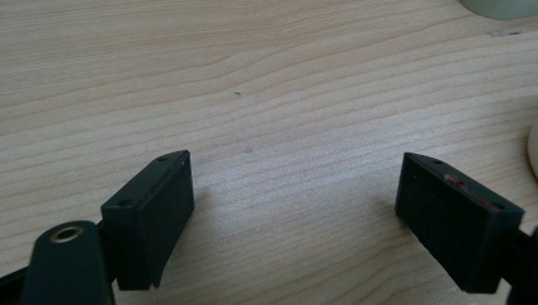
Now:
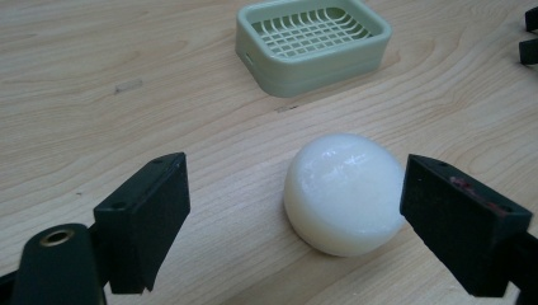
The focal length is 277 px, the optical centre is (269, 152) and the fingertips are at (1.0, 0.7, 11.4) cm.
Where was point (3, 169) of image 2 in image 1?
[154, 53]
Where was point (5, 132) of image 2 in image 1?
[155, 16]
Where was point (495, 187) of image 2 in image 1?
out of view
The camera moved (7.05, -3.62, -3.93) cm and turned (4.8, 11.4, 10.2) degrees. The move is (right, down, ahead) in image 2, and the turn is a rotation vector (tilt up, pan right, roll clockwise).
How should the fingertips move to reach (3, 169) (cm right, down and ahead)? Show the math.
In image 1: (154, 53)
Lens distortion: small
Corrected for the turn = (154, 53) rotated by (-4.8, -11.4, -10.2) degrees = (71, 97)
Parallax in y = 97 - 169 = -72 px
Pixels from centre = 97 - 152 = -55 px
Depth = (focal length × move down - pixels from centre × move ahead) / parallax = (277 × (-3.62) - (-55) × (-3.93)) / (-72) = (-1002.74 - 216.15) / (-72) = -1218.89 / (-72) = 16.9 cm
Right of the camera ≈ -16.4 cm
Down from the camera ≈ 1.0 cm
From the fingertips = (right, down, depth) - fingertips = (-16.4, 1.0, 16.9) - (1.0, 0.7, 11.4) = (-17.4, 0.3, 5.5) cm
Would the fingertips close on that exact spot? no
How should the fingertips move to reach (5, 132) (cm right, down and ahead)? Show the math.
In image 1: (155, 16)
Lens distortion: small
Corrected for the turn = (155, 16) rotated by (-4.8, -11.4, -10.2) degrees = (66, 58)
Parallax in y = 58 - 132 = -74 px
Pixels from centre = 58 - 152 = -94 px
Depth = (focal length × move down - pixels from centre × move ahead) / parallax = (277 × (-3.62) - (-94) × (-3.93)) / (-74) = (-1002.74 - 369.42) / (-74) = -1372.16 / (-74) = 18.5 cm
Right of the camera ≈ -17.8 cm
Down from the camera ≈ -1.4 cm
From the fingertips = (right, down, depth) - fingertips = (-17.8, -1.4, 18.5) - (1.0, 0.7, 11.4) = (-18.8, -2.1, 7.1) cm
Would the fingertips close on that exact spot? no
